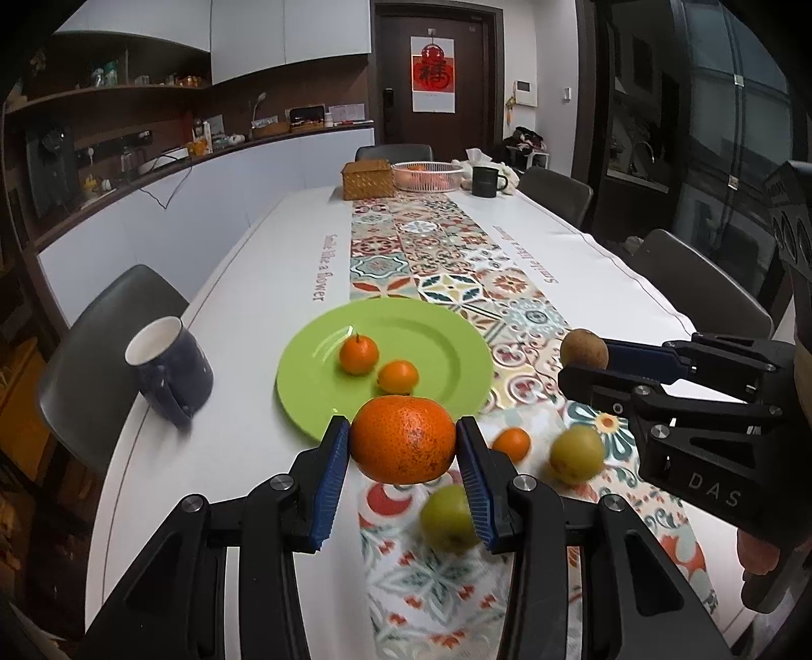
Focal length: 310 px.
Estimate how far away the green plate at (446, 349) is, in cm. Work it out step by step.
Real span ≈ 22.1 cm
Opposite edges: (276, 380), (487, 348)
Span in the image = √((487 − 276)² + (380 − 348)²) = 213 px
Depth = focal length × real span ÷ span in the image = 310 × 22.1 ÷ 213 = 32.2 cm
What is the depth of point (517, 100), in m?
1.689
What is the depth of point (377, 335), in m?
0.365
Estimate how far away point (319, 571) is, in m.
0.176
